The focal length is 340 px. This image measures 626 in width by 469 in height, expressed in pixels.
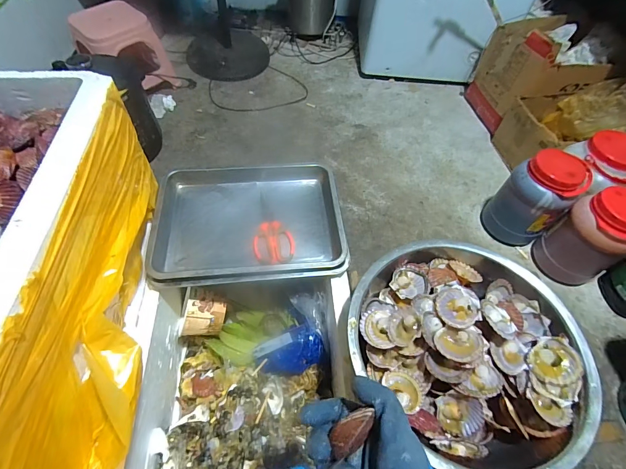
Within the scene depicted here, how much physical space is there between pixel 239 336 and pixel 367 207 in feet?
2.053

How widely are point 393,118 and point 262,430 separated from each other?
1292 mm

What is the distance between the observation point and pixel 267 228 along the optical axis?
0.726 metres

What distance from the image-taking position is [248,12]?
1817 millimetres

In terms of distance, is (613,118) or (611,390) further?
(613,118)

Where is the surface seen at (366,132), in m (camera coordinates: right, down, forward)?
(0.217, -0.413, 1.397)

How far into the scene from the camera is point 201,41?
5.350ft

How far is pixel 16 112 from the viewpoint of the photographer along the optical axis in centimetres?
56.7

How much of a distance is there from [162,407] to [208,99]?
1.218 m

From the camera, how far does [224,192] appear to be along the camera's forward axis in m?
0.796

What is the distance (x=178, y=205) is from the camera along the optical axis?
2.495ft

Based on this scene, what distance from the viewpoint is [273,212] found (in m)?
0.772

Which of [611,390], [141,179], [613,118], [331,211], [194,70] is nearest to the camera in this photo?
[141,179]

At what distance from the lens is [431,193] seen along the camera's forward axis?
1228 mm

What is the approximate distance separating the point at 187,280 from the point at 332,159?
0.800m

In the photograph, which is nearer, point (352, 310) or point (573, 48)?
point (352, 310)

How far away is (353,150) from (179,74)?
83.1cm

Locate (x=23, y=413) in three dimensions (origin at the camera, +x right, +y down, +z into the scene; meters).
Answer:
(-0.286, 0.178, 0.341)

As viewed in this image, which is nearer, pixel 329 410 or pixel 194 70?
pixel 329 410

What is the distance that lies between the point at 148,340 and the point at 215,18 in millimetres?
1648

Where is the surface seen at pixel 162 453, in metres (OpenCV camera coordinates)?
(-0.265, 0.385, 0.603)

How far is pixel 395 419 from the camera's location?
30.2cm

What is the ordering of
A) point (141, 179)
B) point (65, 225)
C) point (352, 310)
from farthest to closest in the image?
point (141, 179), point (352, 310), point (65, 225)
